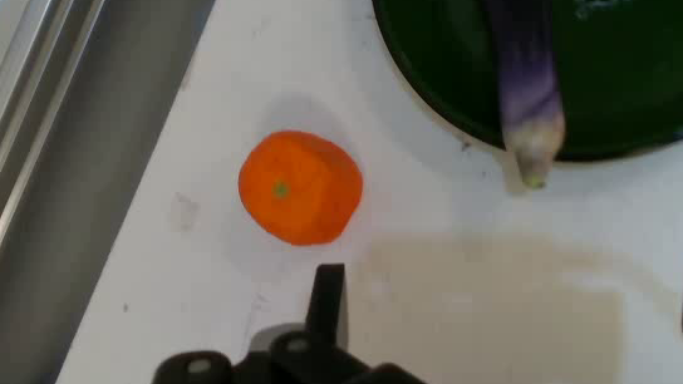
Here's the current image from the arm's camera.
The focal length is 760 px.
distance camera the eggplant at (514, 13)
A rough figure will do.
397 millimetres
Any idea how wide the orange fruit at (299, 188) is? A rough figure will do.
66 millimetres
